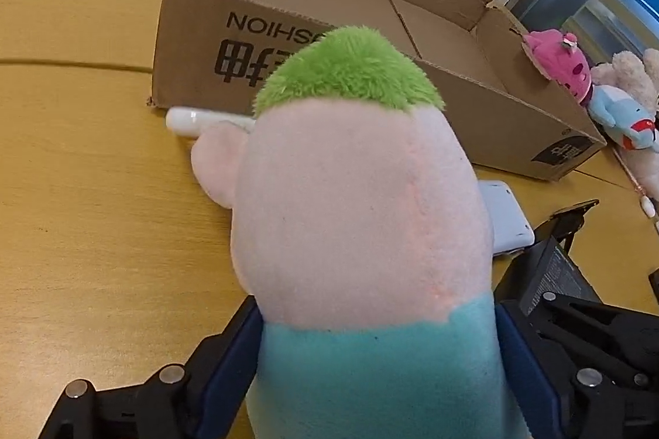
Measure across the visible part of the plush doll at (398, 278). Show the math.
Physical span ~ 7.1 cm
Edges: (259, 310), (492, 258)
Span in pixels = sqrt((492 - 259)**2 + (310 - 258)**2) = 239 px
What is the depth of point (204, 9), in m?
0.143
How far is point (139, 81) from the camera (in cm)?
19.6
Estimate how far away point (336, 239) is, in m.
0.095
